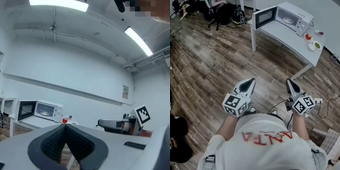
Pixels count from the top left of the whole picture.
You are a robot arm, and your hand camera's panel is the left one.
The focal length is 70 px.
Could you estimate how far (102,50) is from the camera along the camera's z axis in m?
2.502

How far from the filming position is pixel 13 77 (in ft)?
4.527

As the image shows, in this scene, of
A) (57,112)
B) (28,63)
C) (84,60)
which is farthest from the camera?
(84,60)

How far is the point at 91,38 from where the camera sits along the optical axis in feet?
6.825

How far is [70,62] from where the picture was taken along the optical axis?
7.037 feet

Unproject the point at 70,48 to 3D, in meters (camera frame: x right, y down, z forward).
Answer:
(-0.474, -1.353, 2.243)

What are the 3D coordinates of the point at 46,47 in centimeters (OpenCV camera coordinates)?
(-126.3, -136.1, 190.3)

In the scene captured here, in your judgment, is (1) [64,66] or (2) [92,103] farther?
(2) [92,103]

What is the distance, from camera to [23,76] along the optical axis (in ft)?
4.775

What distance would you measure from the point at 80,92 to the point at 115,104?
5.275ft

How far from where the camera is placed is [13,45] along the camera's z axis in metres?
1.400

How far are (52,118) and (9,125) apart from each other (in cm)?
159.5

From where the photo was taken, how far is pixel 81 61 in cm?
230.5

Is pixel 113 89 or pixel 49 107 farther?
pixel 113 89

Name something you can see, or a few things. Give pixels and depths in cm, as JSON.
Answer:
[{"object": "microwave", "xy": [41, 110], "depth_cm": 84.8}]

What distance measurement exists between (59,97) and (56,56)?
1365 millimetres

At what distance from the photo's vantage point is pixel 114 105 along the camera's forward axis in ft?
8.808

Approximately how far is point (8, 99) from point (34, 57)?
1571 millimetres
